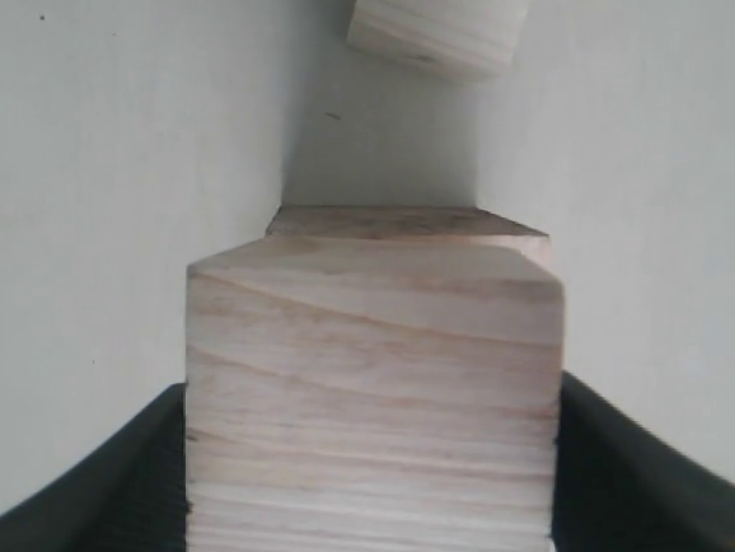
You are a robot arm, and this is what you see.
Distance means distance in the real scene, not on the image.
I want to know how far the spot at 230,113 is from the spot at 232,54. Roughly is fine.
The distance from the spot at 230,113 to the spot at 232,54 is 21 mm.

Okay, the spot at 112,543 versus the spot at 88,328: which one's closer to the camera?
Of the spot at 112,543 and the spot at 88,328, the lower depth value goes to the spot at 112,543.

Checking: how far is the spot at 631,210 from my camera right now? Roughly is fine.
In this image, the depth of the spot at 631,210 is roughly 253 mm.

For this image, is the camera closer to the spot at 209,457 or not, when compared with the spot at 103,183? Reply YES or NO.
YES

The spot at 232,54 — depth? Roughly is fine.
From the viewpoint of this photo, the spot at 232,54 is 227 mm away.

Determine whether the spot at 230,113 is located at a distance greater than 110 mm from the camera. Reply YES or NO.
YES

